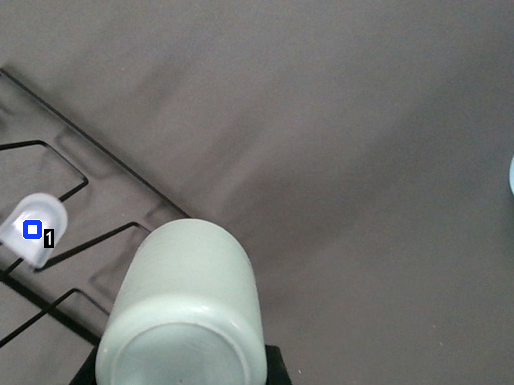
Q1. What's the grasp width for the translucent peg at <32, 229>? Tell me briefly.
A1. It's about 18 mm across.

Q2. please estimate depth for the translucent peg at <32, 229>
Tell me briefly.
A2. Roughly 134 mm.

